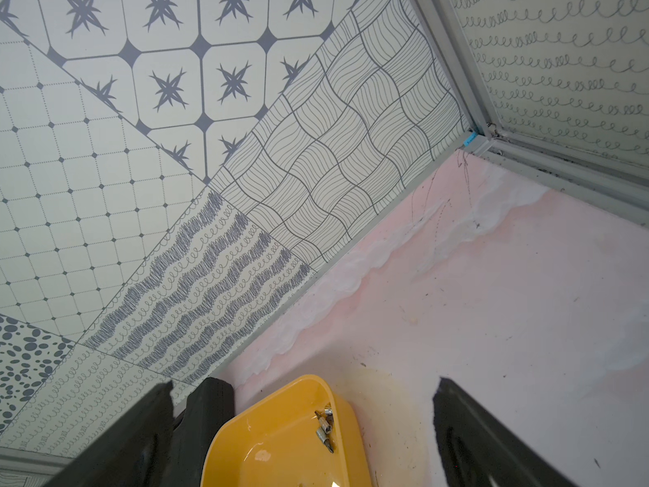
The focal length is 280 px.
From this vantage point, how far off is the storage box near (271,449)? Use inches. 16in.
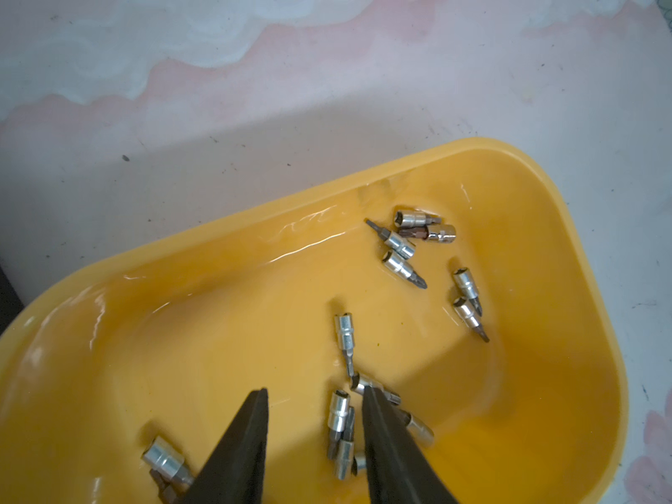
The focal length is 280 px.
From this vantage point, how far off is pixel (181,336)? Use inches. 6in.
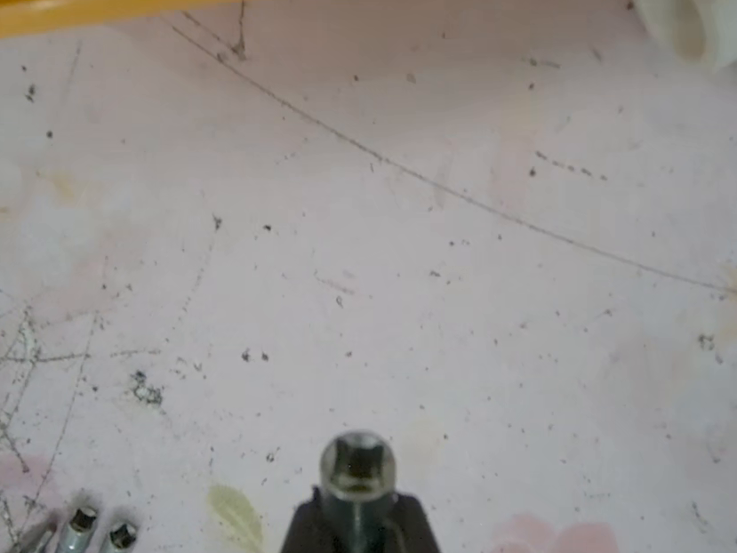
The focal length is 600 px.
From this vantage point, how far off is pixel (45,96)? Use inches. 7in.
